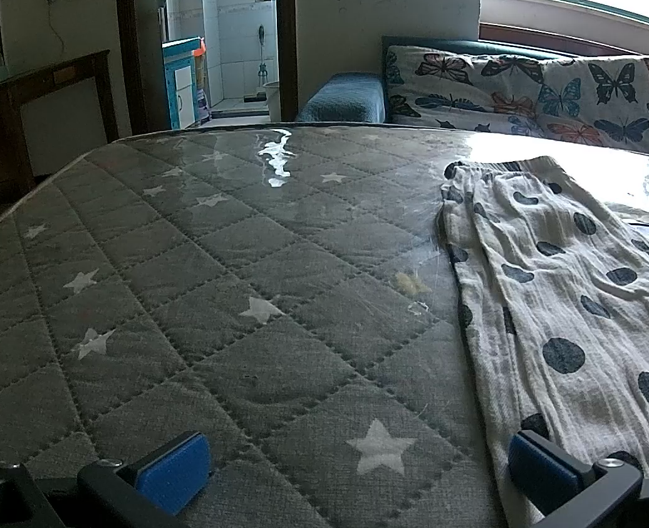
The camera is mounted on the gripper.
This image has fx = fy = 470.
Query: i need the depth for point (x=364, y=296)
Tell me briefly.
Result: Somewhere near 23.6 cm.
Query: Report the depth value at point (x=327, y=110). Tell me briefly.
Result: The camera is 123.8 cm from point (x=327, y=110).
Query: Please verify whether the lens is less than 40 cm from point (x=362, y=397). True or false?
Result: True
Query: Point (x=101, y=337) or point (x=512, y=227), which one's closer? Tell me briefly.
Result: Point (x=101, y=337) is closer.
